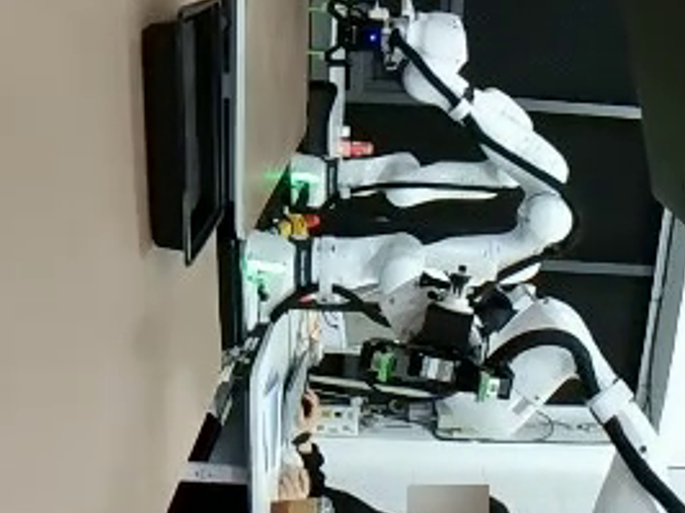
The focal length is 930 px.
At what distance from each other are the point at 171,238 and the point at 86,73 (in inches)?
7.36

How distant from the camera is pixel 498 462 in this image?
5180mm

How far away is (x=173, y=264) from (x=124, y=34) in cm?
22.3

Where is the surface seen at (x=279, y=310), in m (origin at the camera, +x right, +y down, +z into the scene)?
(-0.136, 0.114, 1.993)

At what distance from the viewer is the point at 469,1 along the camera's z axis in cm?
472.1

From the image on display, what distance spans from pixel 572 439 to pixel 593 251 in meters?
1.129

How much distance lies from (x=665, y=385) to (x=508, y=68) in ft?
6.488

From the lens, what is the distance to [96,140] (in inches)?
21.39

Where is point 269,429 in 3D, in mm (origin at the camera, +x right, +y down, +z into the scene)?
(-174, 398, 2140)

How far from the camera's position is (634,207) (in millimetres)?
5006

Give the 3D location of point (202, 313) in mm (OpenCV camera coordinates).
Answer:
(-132, 52, 872)

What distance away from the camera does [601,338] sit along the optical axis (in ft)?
17.432

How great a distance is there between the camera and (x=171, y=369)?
2.488 ft

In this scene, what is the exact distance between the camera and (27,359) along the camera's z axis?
1.467 ft

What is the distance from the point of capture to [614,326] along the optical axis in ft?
17.350

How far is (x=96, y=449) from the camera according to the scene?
0.560 m

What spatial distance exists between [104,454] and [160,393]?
14.9 cm
